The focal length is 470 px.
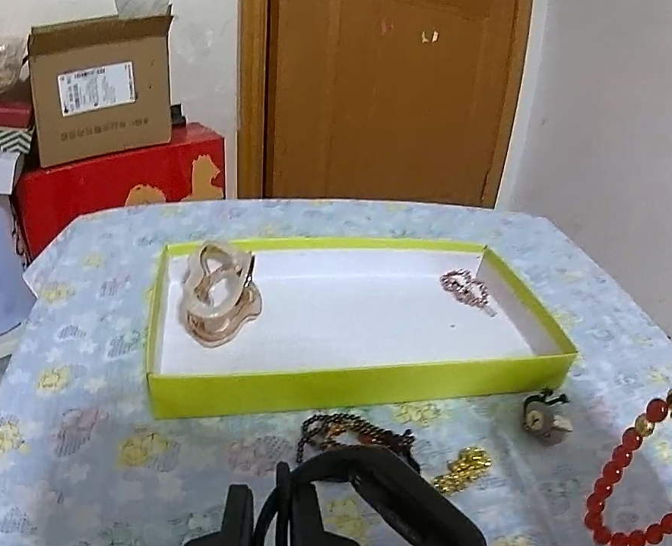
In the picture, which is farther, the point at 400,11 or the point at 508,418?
the point at 400,11

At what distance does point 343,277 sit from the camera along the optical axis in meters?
0.386

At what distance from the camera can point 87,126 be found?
2.297 ft

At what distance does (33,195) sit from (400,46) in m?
0.904

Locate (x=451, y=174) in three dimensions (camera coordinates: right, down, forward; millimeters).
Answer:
(362, -316, 1413)

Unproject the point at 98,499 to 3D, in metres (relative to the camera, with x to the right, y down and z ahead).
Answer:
(-0.115, 0.106, 0.185)

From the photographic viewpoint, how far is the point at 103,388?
250 mm

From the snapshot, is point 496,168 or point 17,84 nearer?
point 17,84

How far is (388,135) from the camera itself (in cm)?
121.4

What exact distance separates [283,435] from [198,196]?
2.390 feet

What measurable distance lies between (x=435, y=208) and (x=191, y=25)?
670mm

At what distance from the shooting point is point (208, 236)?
0.434 m

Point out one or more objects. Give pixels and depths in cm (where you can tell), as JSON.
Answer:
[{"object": "black bangle", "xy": [398, 524]}, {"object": "pink brooch", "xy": [467, 292], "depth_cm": 38.8}, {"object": "red bead bracelet", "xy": [634, 486]}, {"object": "lime green tray", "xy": [353, 379], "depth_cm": 24.8}, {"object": "gold chain", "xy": [463, 463]}]

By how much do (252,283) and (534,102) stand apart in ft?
4.813

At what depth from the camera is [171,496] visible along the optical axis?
0.195 metres

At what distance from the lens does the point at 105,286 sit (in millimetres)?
347

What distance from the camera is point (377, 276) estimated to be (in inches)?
15.53

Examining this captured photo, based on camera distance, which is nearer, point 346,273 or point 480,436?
point 480,436
